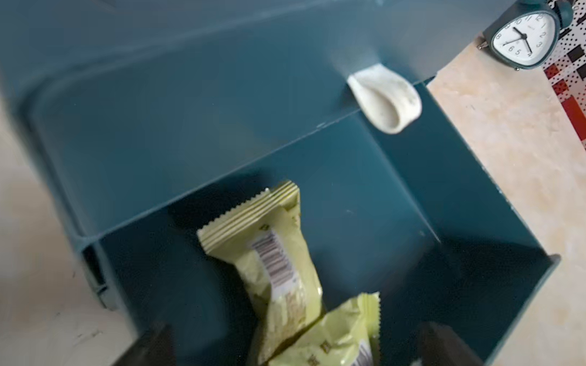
In this image, which is closer: the spot at <579, 73> or the spot at <251, 359>? Answer: spot at <251, 359>
Tell me how far into the scene the spot at <424, 146> sits, measured from the camera. In m, please. Just the number. Answer: 0.228
Work out how far the spot at <571, 0> is from the camera's viewpoint. In m, please. Just the number. Answer: 0.569
What's the camera's distance to the spot at <23, 303>, in m? Just the number. Answer: 0.220
Could you check if the spot at <570, 81> is closer to the camera than 0.9 m? Answer: Yes
The spot at <327, 194> — depth, in m? Just the number. Answer: 0.228
What is the true 3D distance from the spot at <424, 146> to the spot at <23, 303>, in m? Just the number. Answer: 0.254
